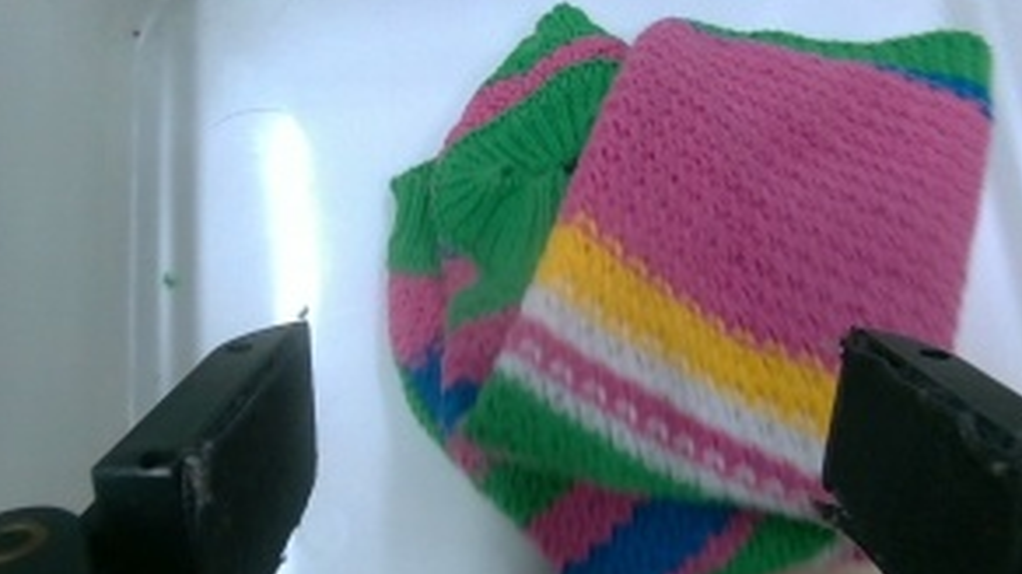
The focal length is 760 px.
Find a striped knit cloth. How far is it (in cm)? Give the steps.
Location: (729, 218)
Opposite edges: (393, 292), (952, 327)
Span in pixels = √((952 - 393)² + (327 - 292)²) = 560 px
Physical span ≈ 13.0 cm
Distance from the camera = focal length × physical span / span in pixels = 760 × 13.0 / 560 = 17.6 cm
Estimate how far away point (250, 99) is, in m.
0.21
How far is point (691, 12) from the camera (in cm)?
20.9
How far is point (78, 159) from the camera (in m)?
0.18
